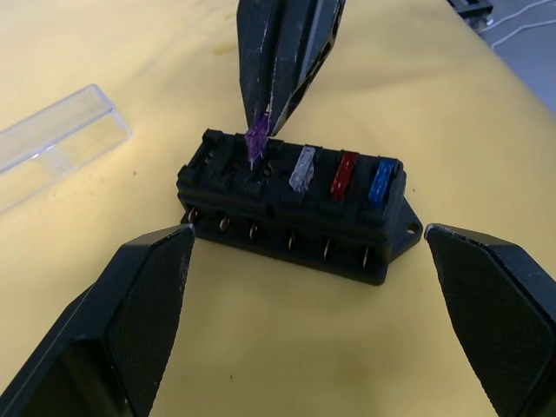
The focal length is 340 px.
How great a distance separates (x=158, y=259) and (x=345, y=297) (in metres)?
0.087

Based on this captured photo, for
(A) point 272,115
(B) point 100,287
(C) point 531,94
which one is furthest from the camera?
(C) point 531,94

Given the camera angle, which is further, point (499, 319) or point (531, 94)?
point (531, 94)

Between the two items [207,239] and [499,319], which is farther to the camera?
[207,239]

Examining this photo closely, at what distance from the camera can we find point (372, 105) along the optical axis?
19.8cm

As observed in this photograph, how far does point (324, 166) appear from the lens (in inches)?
5.67

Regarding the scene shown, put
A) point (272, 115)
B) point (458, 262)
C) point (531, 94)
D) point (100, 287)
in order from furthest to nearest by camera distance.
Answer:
point (531, 94), point (272, 115), point (458, 262), point (100, 287)

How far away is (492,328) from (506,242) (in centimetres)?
1.9

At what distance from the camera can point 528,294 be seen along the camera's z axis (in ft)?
0.204

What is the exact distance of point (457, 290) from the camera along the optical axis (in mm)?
86

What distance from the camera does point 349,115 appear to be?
0.640ft

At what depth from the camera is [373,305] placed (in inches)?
5.33

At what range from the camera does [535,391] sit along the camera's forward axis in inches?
2.38

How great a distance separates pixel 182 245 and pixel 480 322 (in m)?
0.074

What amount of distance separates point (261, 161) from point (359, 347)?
0.083 meters

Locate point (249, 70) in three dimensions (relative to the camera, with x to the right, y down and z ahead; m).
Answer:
(-0.010, -0.047, 0.118)

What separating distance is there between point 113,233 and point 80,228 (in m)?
0.019

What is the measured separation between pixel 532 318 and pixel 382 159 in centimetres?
8.7

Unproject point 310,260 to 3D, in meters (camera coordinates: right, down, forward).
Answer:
(0.013, 0.023, 0.144)

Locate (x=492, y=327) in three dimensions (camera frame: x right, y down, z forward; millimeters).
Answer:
(45, 26, 72)

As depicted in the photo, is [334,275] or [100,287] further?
[334,275]

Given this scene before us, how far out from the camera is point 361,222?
0.128m

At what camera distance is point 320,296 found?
0.141 metres
